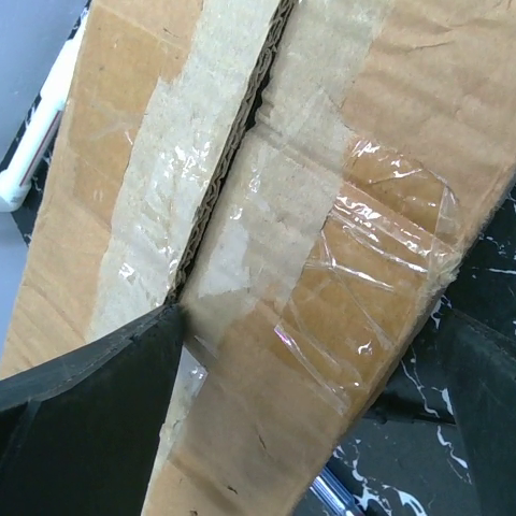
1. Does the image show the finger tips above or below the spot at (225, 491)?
Above.
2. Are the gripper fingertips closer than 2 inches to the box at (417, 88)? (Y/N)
N.
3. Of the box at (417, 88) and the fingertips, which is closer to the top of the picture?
The box at (417, 88).
